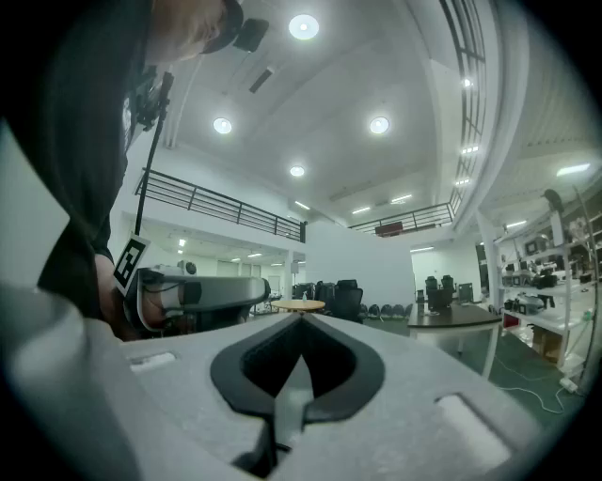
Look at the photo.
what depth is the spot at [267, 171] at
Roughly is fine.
It's about 4.7m away.
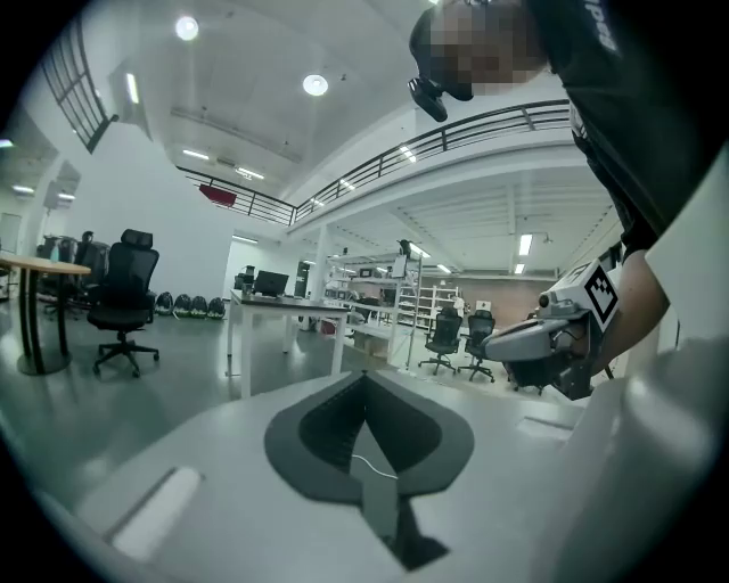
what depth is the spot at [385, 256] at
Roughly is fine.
It's about 2.6m away.
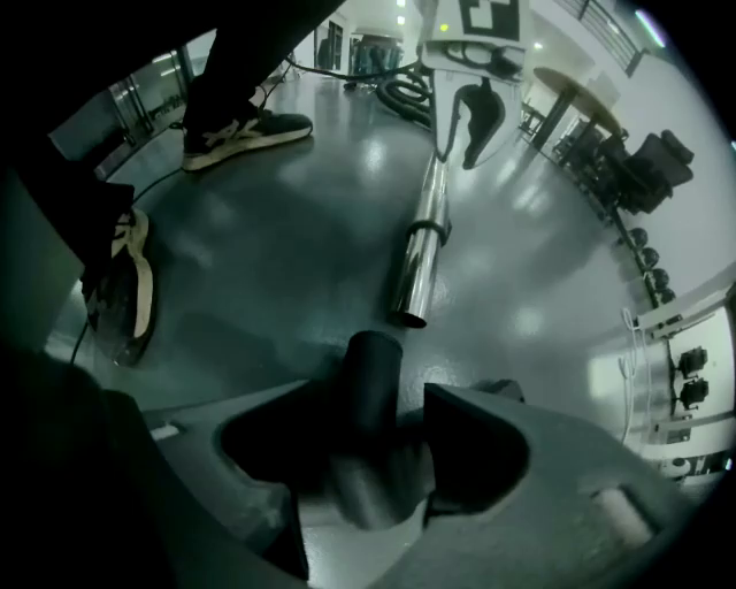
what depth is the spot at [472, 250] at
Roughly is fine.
It's about 0.2m away.
